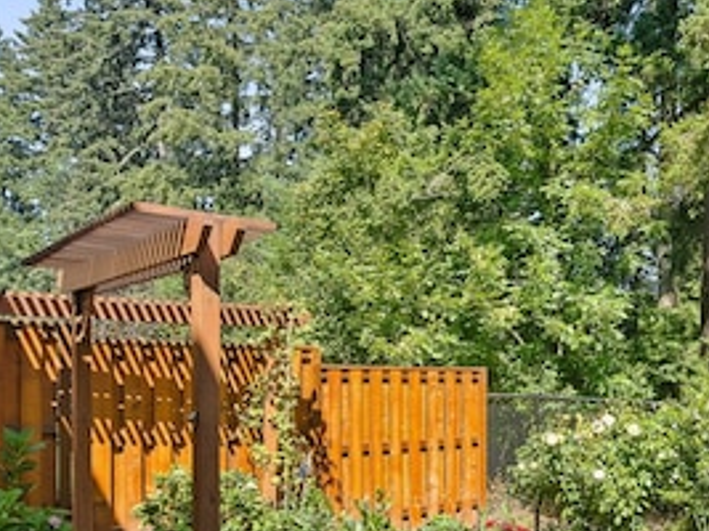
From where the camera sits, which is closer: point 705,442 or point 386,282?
point 705,442

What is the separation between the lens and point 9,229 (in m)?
30.3

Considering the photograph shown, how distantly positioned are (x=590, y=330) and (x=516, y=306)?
1006 mm

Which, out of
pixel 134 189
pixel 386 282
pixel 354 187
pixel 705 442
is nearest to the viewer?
pixel 705 442

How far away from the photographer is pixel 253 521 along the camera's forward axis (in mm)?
5509

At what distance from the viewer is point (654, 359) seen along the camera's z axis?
10.2 meters

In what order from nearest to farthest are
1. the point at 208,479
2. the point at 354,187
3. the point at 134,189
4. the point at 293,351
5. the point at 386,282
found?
1. the point at 208,479
2. the point at 293,351
3. the point at 386,282
4. the point at 354,187
5. the point at 134,189

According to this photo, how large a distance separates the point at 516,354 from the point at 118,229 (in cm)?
660

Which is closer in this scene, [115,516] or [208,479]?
[208,479]

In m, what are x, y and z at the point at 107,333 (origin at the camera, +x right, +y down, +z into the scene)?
(-1.66, 0.50, 6.12)

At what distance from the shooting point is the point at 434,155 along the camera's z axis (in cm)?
1154

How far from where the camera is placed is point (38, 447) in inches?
210

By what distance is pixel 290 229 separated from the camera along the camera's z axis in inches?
511

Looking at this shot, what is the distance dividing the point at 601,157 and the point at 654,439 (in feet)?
17.0

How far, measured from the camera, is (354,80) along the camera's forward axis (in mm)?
14468

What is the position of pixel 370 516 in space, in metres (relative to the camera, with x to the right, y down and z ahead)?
(0.12, 1.87, 5.99)

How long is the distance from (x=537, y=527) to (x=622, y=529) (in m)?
0.90

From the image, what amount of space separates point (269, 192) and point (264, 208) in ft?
1.41

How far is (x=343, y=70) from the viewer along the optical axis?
14.4m

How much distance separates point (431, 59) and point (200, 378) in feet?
38.7

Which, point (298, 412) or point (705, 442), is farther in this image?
point (298, 412)

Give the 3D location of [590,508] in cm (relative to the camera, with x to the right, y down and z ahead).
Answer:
(177, 182, 579)

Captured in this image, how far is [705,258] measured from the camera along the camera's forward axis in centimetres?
939
